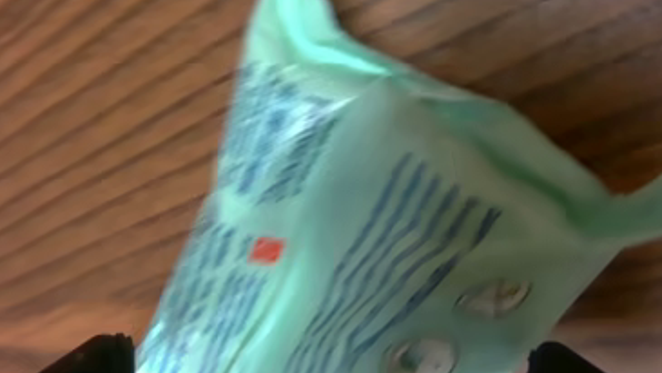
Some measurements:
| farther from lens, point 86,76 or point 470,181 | point 86,76 |
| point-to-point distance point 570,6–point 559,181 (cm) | 3.5 |
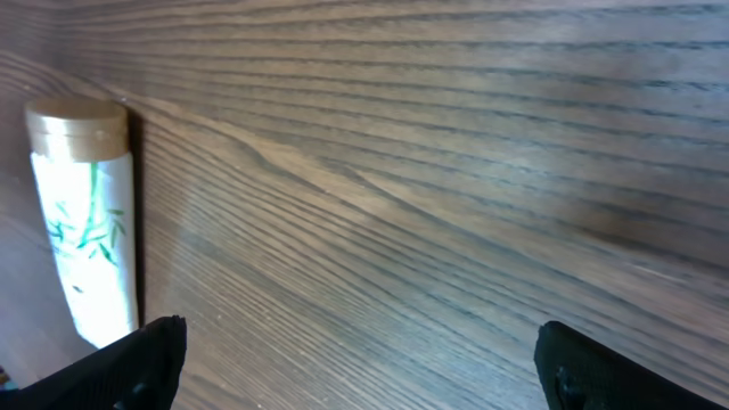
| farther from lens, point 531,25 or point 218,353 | point 218,353 |
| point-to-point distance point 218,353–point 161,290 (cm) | 6.3 |
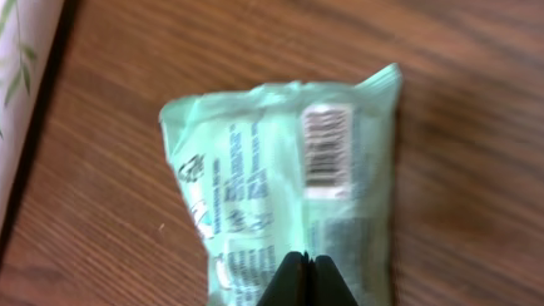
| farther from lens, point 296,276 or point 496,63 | point 496,63 |
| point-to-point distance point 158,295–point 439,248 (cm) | 11.6 |
